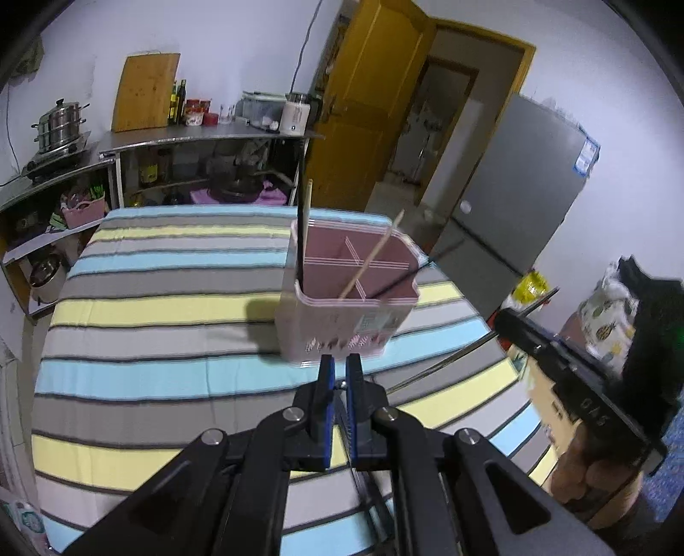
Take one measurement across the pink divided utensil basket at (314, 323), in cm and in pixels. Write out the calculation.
Real size ≈ 16.5 cm
Edges: (345, 356), (348, 223)
Apparent size = √((348 − 345)² + (356 − 223)²) = 133 px
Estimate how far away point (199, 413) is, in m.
0.23
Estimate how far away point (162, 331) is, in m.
0.27
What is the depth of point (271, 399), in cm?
26.6
